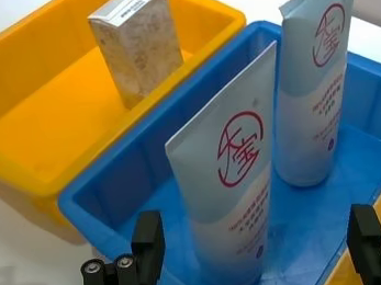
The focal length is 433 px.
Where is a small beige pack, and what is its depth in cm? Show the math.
Location: (142, 39)
Edges: (103, 57), (174, 25)
Span in pixels = sqrt((174 - 103)^2 + (57 - 25)^2) = 78 px
Physical span ≈ 6.5 cm
Distance = focal length * physical span / span in pixels = 433 * 6.5 / 78 = 36.1 cm
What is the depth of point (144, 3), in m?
0.333
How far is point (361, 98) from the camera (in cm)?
36.0
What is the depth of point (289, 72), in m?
0.245
